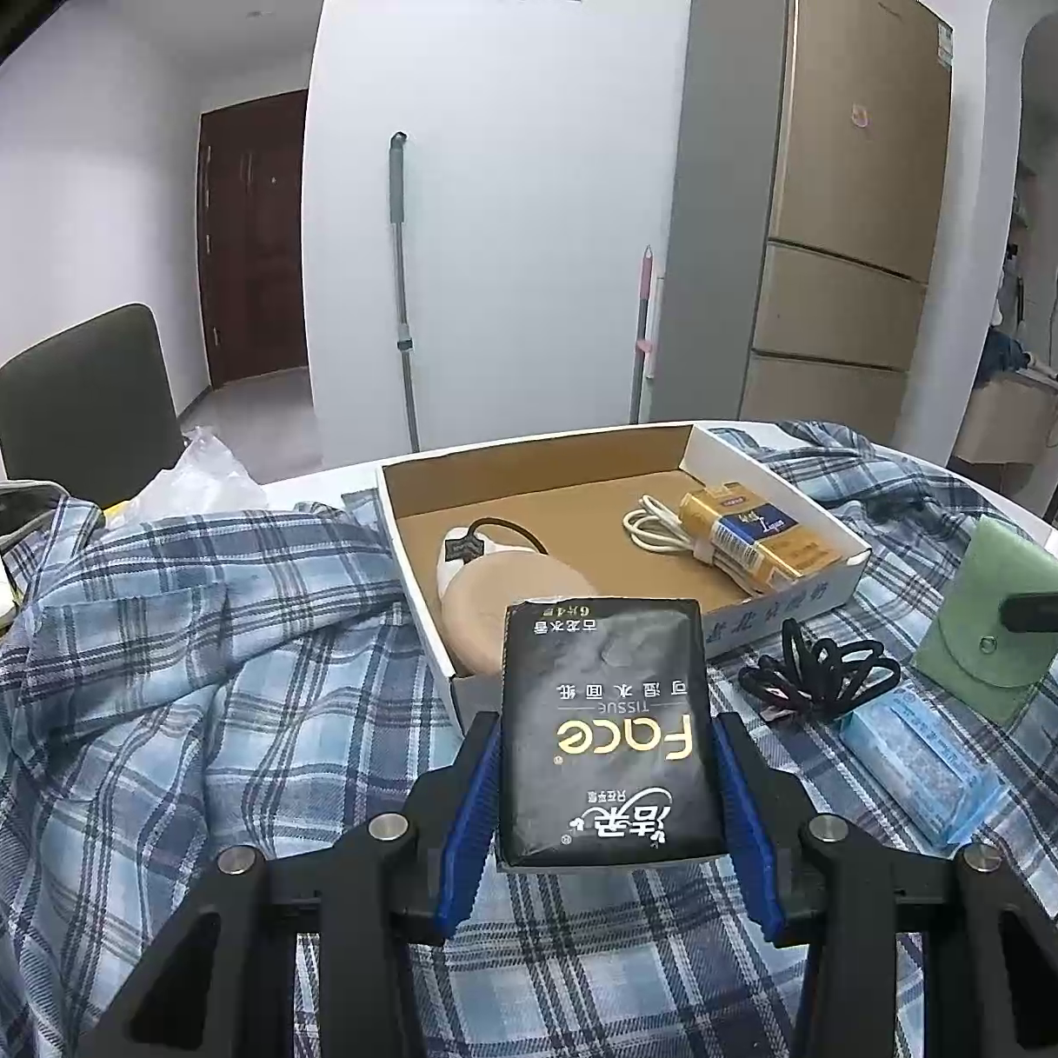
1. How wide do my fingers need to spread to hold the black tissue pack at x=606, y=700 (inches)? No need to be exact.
2 in
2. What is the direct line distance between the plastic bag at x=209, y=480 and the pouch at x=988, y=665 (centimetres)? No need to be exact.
47 cm
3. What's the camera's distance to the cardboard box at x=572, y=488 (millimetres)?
372 mm
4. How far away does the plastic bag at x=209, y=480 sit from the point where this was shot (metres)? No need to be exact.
0.27 m
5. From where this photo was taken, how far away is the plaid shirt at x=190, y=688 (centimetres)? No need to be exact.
18 cm
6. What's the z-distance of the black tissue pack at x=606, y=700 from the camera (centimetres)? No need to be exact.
11 cm
